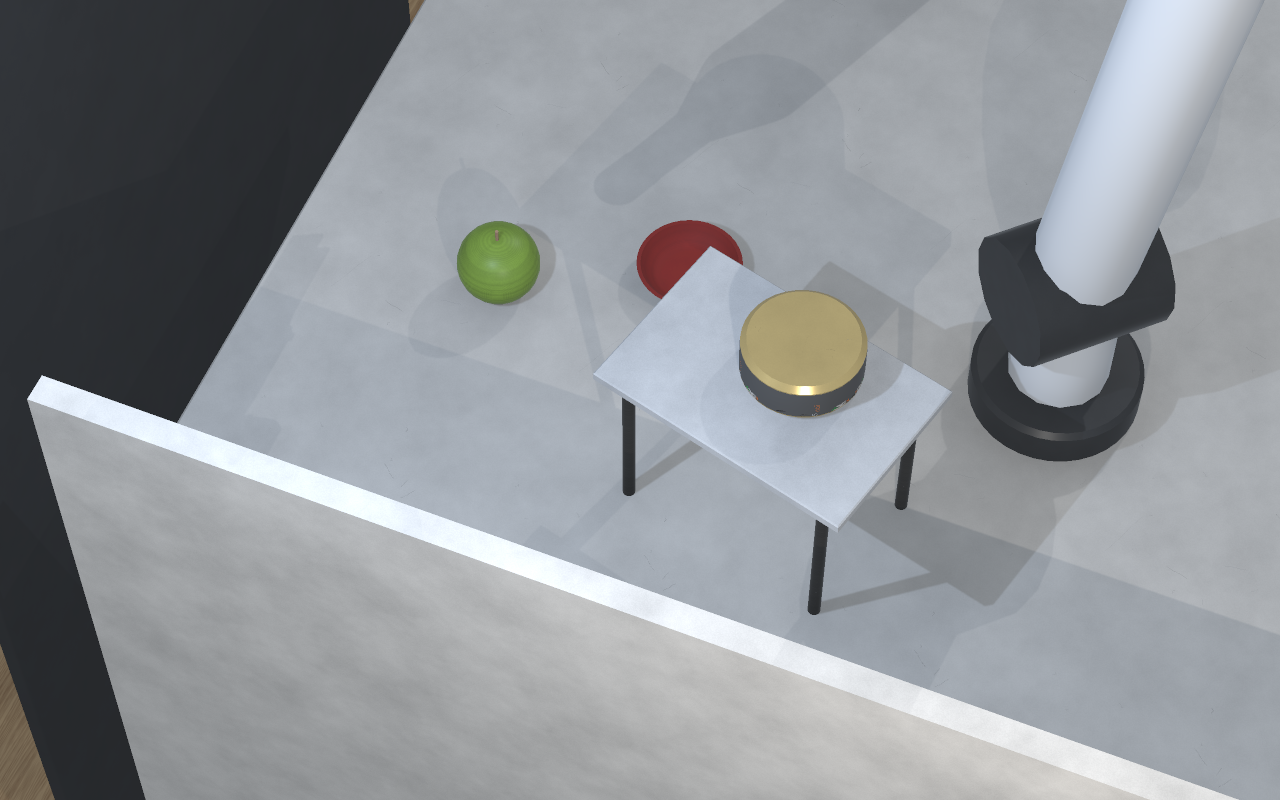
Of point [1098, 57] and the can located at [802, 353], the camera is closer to the can located at [802, 353].
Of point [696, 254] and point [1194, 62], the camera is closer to point [1194, 62].
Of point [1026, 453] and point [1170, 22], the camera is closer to point [1170, 22].
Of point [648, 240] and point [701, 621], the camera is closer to point [701, 621].
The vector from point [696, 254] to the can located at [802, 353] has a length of 0.28 meters.
